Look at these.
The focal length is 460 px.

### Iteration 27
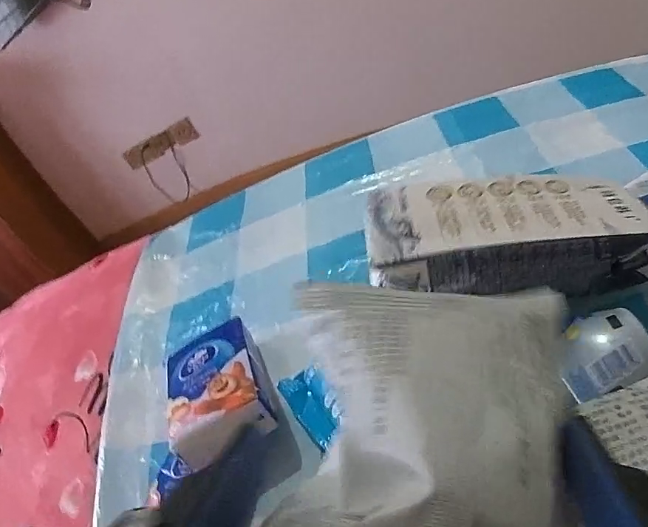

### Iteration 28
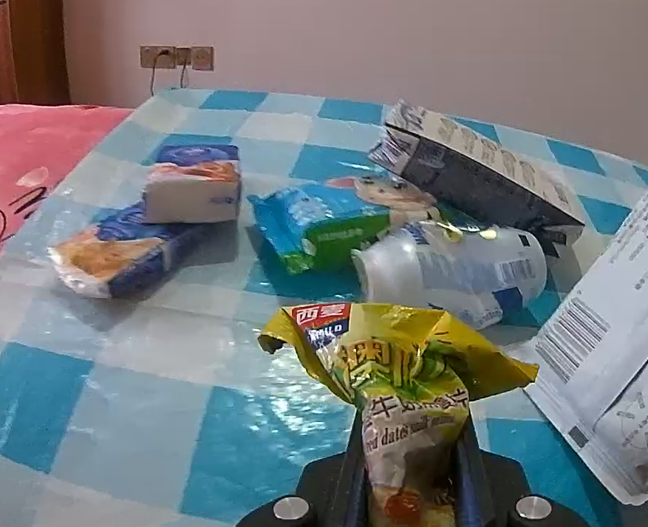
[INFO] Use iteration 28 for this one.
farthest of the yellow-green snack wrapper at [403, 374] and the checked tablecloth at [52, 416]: checked tablecloth
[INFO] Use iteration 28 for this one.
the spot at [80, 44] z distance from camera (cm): 160
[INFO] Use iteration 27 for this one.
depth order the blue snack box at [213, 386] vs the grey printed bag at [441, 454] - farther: blue snack box
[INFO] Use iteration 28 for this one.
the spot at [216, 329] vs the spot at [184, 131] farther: spot at [184, 131]
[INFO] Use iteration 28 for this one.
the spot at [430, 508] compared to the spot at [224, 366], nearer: spot at [430, 508]
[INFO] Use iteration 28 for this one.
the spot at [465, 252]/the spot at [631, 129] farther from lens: spot at [631, 129]
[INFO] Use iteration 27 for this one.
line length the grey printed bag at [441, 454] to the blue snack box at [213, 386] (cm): 15
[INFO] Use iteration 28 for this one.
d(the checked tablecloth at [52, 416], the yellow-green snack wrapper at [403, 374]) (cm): 15
